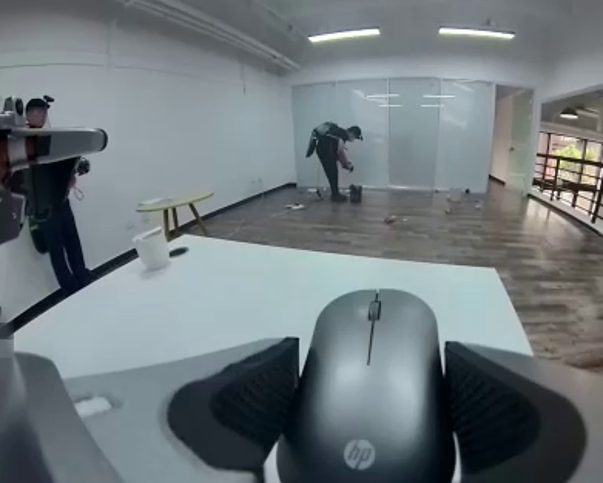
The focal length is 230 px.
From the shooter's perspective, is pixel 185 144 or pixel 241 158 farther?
pixel 241 158

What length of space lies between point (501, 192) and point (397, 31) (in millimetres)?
3572

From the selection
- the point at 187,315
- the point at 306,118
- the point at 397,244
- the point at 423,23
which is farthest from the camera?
the point at 306,118

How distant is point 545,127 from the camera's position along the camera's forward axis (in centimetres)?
294.6

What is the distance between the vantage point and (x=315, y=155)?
4.572 metres

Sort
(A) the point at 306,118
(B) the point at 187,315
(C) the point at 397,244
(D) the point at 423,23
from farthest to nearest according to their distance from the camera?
1. (A) the point at 306,118
2. (D) the point at 423,23
3. (C) the point at 397,244
4. (B) the point at 187,315

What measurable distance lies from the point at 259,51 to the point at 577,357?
468.4cm

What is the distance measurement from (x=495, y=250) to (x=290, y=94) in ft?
14.758

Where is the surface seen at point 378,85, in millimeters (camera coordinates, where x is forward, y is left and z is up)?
(3519, -1220, 2793)

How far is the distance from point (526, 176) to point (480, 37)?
103.83 inches

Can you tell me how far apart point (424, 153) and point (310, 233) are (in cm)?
277.2

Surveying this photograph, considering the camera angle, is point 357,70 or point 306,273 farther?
point 357,70

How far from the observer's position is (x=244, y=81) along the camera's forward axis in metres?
3.358

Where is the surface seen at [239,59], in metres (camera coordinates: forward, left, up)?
(3.152, 1.103, 2.728)

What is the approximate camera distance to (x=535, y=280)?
3.703 ft

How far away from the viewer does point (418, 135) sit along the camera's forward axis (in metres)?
3.548

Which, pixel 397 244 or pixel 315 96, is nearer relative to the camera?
pixel 397 244

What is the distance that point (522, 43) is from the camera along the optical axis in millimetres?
1985

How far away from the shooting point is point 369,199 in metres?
3.555

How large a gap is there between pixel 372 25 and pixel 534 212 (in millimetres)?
4186

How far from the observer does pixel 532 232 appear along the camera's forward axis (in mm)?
1742

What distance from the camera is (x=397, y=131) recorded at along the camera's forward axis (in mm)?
3704

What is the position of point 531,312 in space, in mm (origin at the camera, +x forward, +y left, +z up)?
(917, -1309, -451)
